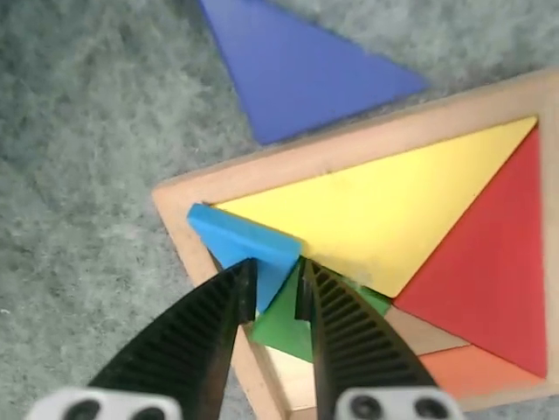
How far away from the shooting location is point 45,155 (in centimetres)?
11.9

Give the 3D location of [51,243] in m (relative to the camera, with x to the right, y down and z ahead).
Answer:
(-0.080, 0.011, 0.133)

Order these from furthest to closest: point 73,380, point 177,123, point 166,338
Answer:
point 73,380 → point 177,123 → point 166,338

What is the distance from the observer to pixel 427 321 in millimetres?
135

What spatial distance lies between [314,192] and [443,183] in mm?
37

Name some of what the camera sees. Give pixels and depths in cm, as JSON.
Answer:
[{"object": "dark blue triangle", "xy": [297, 71], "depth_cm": 10.2}, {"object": "large yellow triangle", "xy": [384, 211], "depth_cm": 11.8}, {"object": "square wooden tray", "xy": [175, 220], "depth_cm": 11.9}, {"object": "red triangle", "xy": [489, 272], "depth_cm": 12.6}]

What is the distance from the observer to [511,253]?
0.12 meters

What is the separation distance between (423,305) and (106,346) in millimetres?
118

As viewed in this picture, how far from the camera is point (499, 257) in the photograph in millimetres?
124

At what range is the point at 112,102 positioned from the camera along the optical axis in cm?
11.3

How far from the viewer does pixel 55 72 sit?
4.30 inches

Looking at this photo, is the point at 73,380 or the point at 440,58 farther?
the point at 73,380

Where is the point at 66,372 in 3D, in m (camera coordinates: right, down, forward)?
(-0.088, 0.065, 0.158)

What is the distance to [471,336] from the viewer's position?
0.452 ft

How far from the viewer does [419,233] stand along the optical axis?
12.1 centimetres

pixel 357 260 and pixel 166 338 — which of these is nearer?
pixel 166 338
